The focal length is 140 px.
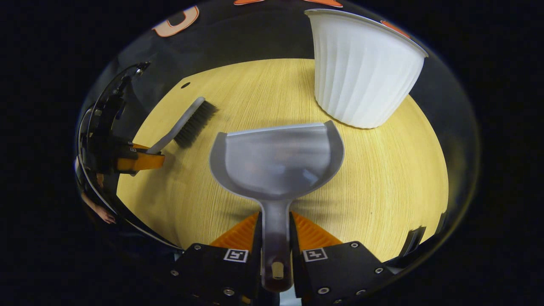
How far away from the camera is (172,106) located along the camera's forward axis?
368 millimetres

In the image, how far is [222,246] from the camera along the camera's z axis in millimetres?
79

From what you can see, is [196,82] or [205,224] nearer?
[205,224]

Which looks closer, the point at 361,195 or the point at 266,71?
the point at 361,195

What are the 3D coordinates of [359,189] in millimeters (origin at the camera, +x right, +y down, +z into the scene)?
(127, 55, 166)

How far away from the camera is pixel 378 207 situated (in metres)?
0.14

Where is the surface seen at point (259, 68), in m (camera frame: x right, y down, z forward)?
(-0.046, -0.357, 0.394)

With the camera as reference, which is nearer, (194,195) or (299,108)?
(194,195)

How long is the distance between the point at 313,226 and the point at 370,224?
11.3cm

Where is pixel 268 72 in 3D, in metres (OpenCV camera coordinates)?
(-0.014, -0.309, 0.365)

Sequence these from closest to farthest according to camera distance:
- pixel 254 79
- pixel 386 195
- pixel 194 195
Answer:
pixel 386 195 → pixel 194 195 → pixel 254 79

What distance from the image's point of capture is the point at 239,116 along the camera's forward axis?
0.27 m

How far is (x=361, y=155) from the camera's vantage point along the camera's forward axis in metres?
0.19

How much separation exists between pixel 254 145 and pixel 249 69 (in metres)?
0.41

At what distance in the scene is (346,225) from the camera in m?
0.14

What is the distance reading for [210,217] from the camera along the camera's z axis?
0.17 metres

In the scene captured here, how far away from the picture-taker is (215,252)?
6.4cm

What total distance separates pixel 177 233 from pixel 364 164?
34.7 centimetres

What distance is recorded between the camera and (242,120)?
260mm

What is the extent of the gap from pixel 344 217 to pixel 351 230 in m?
0.03

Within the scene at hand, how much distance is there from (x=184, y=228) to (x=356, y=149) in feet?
1.08

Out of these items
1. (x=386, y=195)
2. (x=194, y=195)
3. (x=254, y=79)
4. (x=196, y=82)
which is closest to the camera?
(x=386, y=195)

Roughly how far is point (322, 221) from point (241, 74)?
0.52 meters
